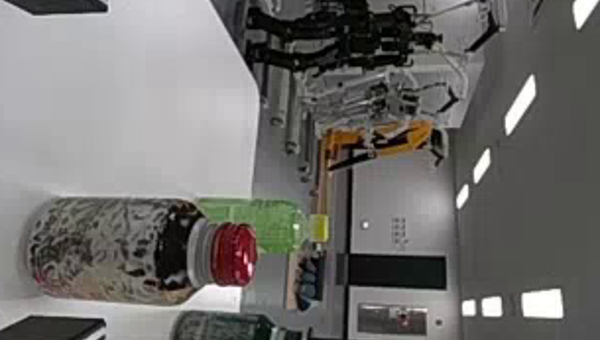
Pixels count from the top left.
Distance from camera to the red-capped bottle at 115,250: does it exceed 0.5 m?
No
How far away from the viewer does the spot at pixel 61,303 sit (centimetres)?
29.3 cm
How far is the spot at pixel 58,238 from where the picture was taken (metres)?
0.252 m
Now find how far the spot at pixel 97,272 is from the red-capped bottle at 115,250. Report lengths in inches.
0.7 in
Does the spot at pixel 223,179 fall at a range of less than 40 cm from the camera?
No
